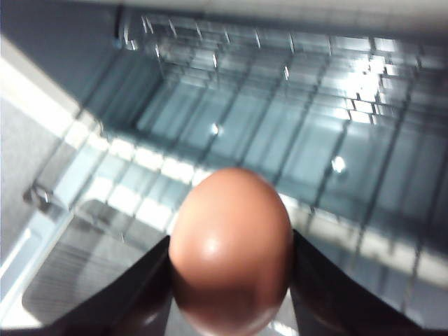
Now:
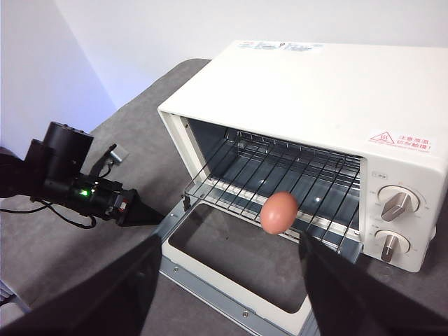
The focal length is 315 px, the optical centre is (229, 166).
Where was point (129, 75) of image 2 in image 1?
out of view
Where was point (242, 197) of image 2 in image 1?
[171, 177]
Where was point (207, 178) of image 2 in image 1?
[95, 135]
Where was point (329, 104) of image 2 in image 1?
out of view
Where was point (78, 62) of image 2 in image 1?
out of view
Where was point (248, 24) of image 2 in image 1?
out of view
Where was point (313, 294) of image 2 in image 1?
on the gripper
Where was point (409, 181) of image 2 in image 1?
out of view
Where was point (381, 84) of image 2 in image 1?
out of view
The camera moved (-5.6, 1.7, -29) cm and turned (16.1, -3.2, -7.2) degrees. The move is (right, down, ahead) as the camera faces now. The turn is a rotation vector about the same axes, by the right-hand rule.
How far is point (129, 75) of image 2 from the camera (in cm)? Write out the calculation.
Match in image 1: out of view, so can't triangulate
Depth ~ 130.8 cm
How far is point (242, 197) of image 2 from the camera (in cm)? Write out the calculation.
Match in image 1: (171, 177)
Lens distortion: small
Without the rotation = (171, 177) rotated by (-16.1, 3.2, 7.2) degrees = (180, 261)
Parallax in y = 261 - 197 = 64 px
Pixels from centre = 261 - 166 = 95 px
Depth = (focal length * move down - pixels from centre * move ahead) / parallax = (315 * 1.7 - 95 * (-29)) / 64 = (535.5 - (-2755)) / 64 = 3290.5 / 64 = 51.4 cm
